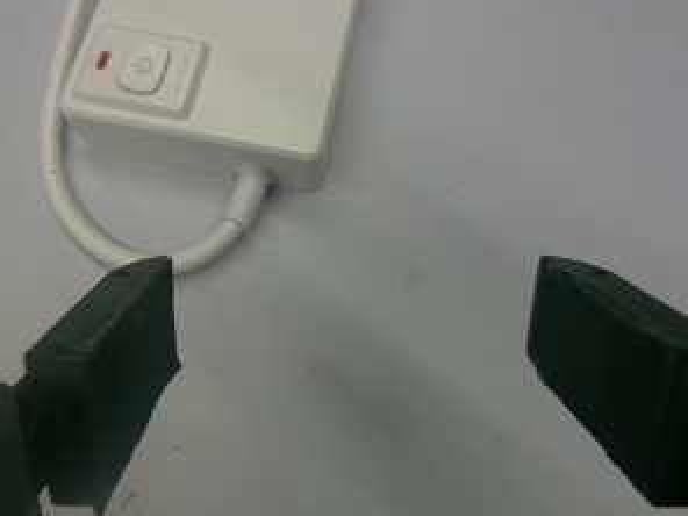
distance camera the white power strip at x=215, y=66
[meters] Reply in plain English. -> From the lens, the white power strip at x=215, y=66 is about 0.161 m away.
Which lies at the greater depth: point x=261, y=505 or the white table at x=533, y=126? Reply in plain English. -> Between the white table at x=533, y=126 and point x=261, y=505, the one that lies farther from the camera is the white table at x=533, y=126.
How far away does point x=440, y=493 sit from the point where this was shot? [meters] Reply in plain English. -> Point x=440, y=493 lies at roughly 0.155 m from the camera.
